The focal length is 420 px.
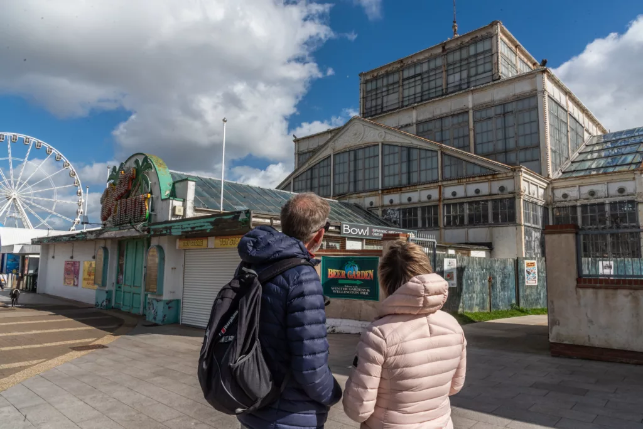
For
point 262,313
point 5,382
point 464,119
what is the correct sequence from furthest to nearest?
point 464,119 > point 5,382 > point 262,313

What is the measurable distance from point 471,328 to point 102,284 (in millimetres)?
16031

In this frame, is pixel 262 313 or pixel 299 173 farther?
pixel 299 173

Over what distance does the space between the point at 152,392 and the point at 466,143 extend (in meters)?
24.9

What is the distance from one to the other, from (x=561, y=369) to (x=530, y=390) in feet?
5.92

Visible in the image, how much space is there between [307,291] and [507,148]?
26.1 meters

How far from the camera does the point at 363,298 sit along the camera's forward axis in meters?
11.8

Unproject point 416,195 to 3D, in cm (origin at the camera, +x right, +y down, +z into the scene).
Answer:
(558, -115, 2453)

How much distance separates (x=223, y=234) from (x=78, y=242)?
45.3 ft

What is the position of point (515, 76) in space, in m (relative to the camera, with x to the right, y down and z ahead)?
(11.75, -8.34, 25.19)

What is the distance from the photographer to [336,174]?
2870 cm

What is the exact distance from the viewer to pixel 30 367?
27.1 feet

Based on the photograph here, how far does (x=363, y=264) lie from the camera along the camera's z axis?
11773 millimetres

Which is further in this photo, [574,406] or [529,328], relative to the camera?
[529,328]

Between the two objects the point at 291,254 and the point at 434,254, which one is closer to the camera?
the point at 291,254

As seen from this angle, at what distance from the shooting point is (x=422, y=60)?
31859mm

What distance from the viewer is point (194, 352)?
970cm

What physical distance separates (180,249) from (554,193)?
776 inches

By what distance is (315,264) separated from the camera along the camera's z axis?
2373 mm

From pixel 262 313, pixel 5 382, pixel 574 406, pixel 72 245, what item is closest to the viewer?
pixel 262 313

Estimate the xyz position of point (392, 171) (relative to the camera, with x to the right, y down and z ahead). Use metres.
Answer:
(4.40, -2.66, 25.89)

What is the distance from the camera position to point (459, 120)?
27.5m

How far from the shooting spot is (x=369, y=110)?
3503 cm
